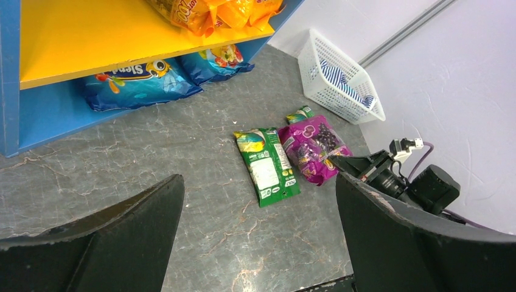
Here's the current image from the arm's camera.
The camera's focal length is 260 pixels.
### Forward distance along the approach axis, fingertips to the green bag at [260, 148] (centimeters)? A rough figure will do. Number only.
27

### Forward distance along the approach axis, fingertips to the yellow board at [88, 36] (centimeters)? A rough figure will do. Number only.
20

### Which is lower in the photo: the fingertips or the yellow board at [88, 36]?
The fingertips.

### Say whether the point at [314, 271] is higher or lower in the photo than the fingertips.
Lower.

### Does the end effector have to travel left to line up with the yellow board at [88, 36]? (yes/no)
Yes.

